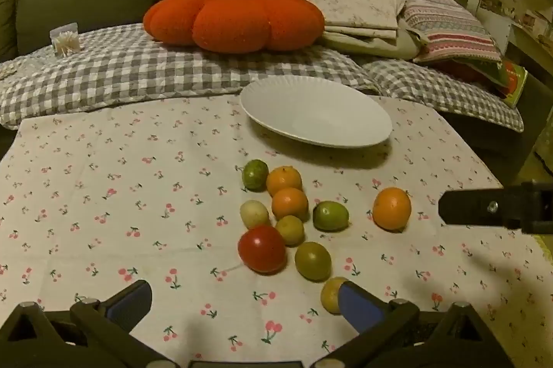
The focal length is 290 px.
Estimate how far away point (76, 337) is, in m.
0.08
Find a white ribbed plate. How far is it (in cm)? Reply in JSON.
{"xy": [316, 111], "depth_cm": 41.4}
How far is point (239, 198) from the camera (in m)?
0.29
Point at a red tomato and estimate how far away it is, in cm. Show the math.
Position in the image: (262, 251)
Edges: (252, 228), (273, 272)
Span in pixels = √((273 − 252)² + (272 − 228)²) = 49 px
Actual span ≈ 3.9 cm
Depth = focal length × actual span / span in pixels = 290 × 3.9 / 49 = 23.1 cm
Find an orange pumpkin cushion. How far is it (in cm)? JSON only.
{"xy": [234, 22], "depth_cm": 38.1}
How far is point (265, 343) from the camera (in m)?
0.19
